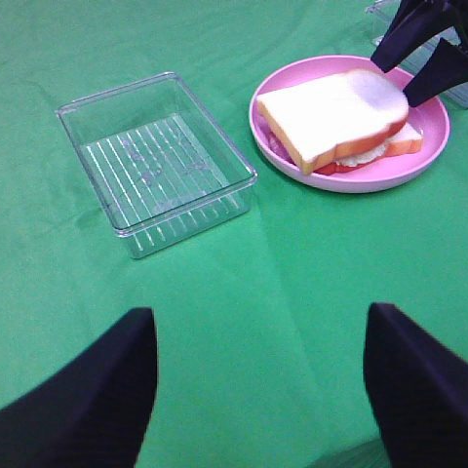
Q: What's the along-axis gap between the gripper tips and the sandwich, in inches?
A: Around 14.9 inches.
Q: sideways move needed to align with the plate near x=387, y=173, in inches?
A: Right 5.4 inches.
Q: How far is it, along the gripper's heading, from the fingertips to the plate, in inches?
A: Around 14.5 inches.
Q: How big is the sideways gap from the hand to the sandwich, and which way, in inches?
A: Right 3.3 inches.
